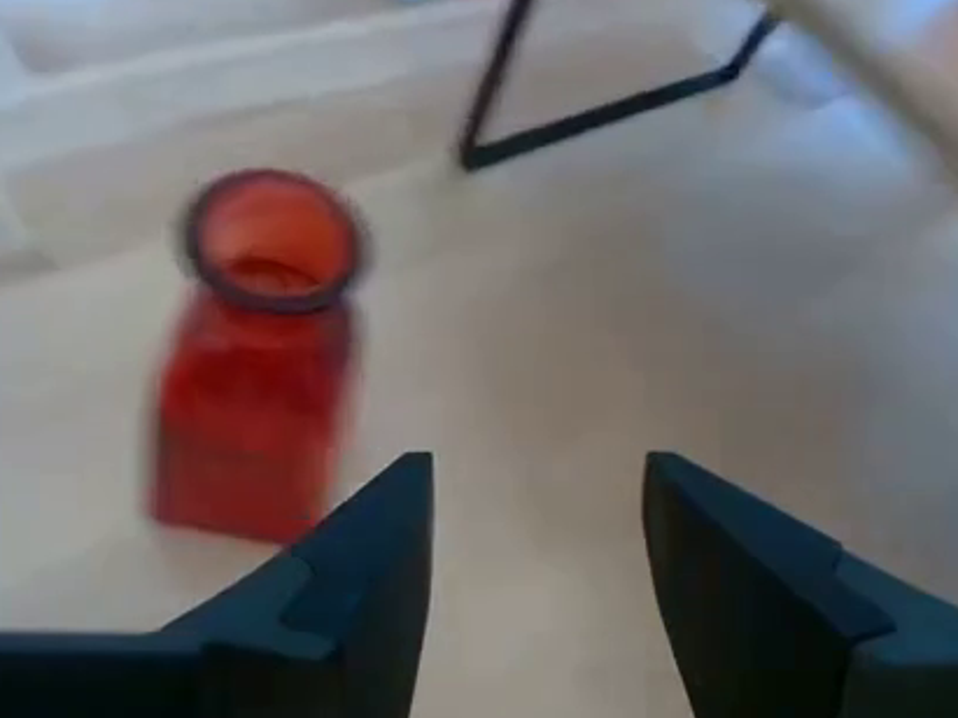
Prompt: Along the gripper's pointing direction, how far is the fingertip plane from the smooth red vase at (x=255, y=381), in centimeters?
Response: 7.0

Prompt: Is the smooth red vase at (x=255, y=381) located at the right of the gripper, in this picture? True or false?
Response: false

